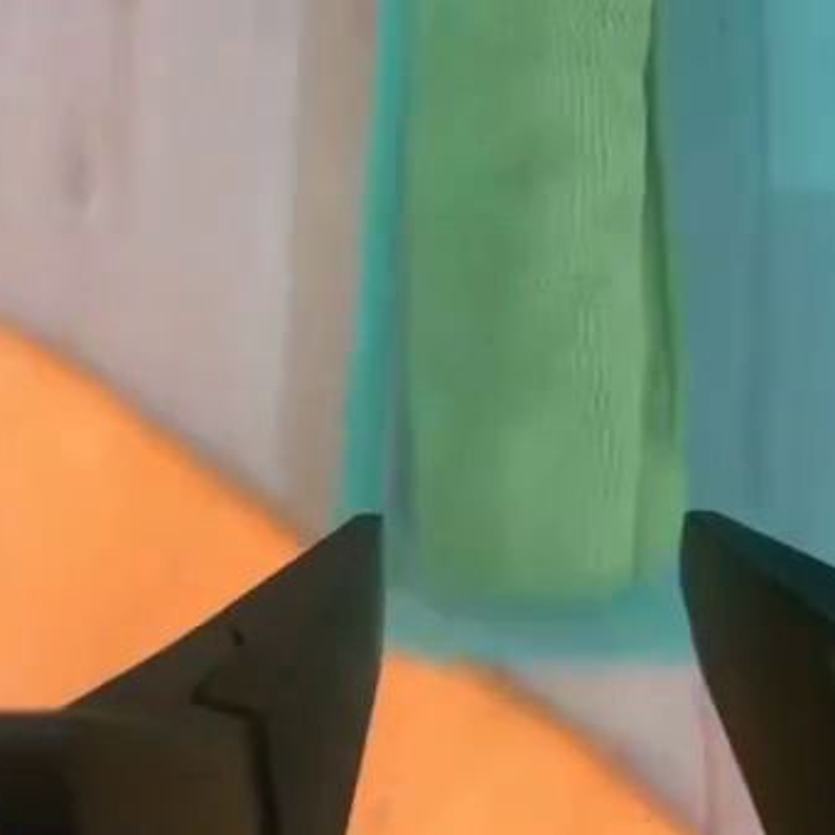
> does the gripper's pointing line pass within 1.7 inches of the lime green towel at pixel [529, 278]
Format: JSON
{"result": true}
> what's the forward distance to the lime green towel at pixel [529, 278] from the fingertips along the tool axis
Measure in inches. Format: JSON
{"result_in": 2.8}
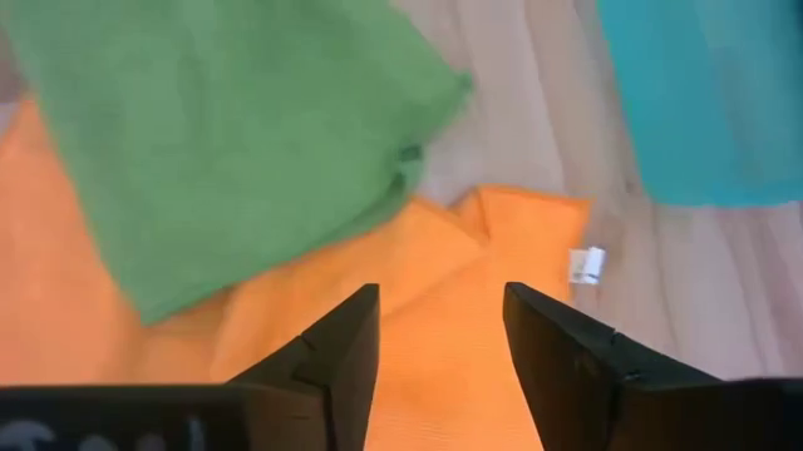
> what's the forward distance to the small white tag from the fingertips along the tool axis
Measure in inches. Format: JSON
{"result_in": 5.2}
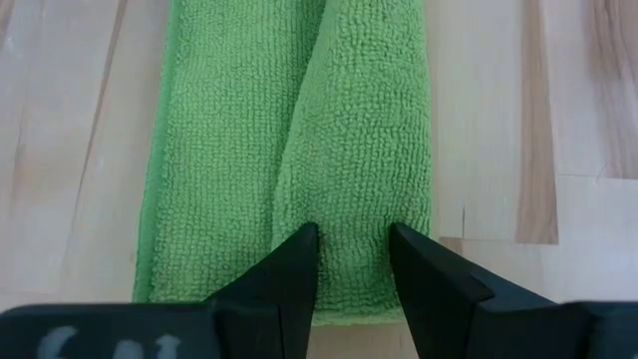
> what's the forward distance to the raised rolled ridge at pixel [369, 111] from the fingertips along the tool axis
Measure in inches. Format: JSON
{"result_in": 0.5}
